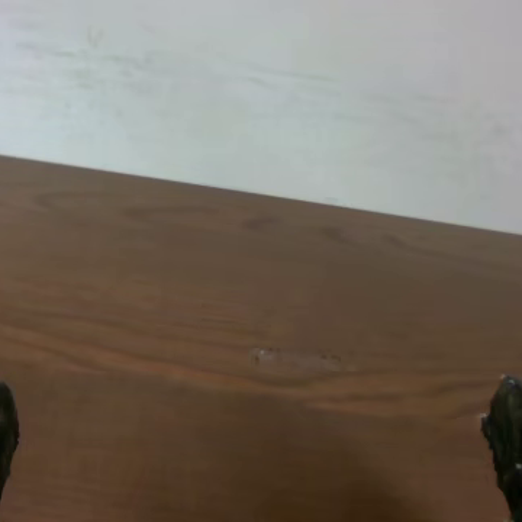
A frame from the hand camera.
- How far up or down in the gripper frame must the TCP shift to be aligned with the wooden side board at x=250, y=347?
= Down 14.4cm
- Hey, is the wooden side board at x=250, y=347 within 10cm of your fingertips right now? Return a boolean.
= False
